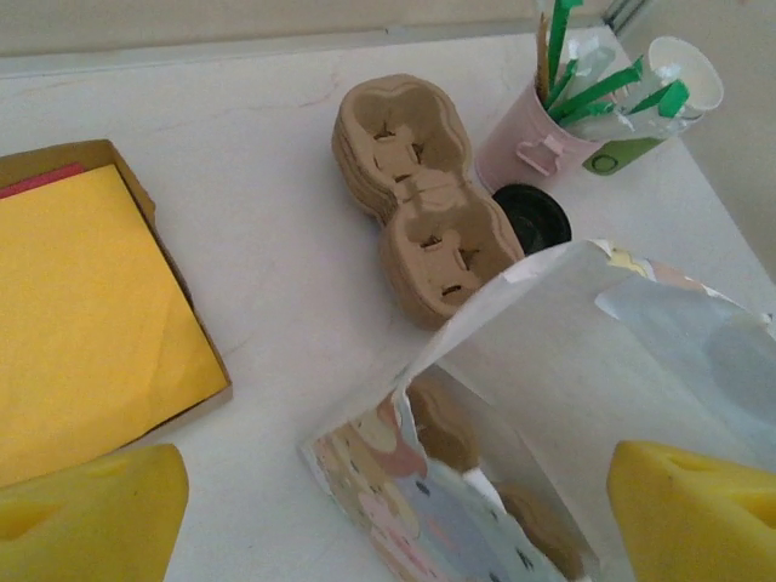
Which side edge of the image, right or left, would the pink cup reach first if pushed sideways along the shortest route out?
right
Suppose the black lid gets nudged to the right in the picture; would it end up more centred?
no
